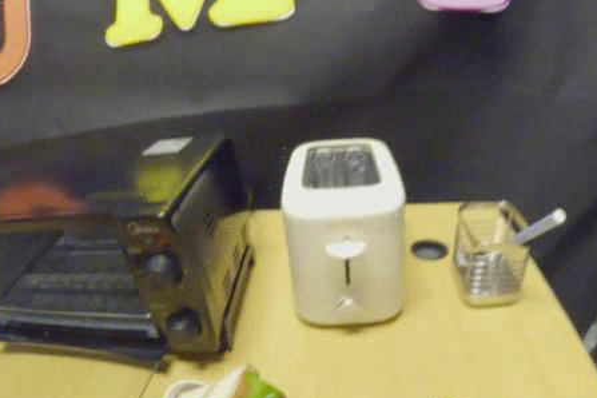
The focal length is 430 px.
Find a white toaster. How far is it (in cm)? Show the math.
Location: (342, 190)
Edge pixels: (285, 231), (402, 231)
Size in the image = 402 − 285 = 117 px
Real size ≈ 11.5 cm
Distance = focal length × real size / size in the image = 430 × 11.5 / 117 = 42.3 cm
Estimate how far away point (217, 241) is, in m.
0.443
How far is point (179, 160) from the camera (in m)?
0.445
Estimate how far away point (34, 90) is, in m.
0.692
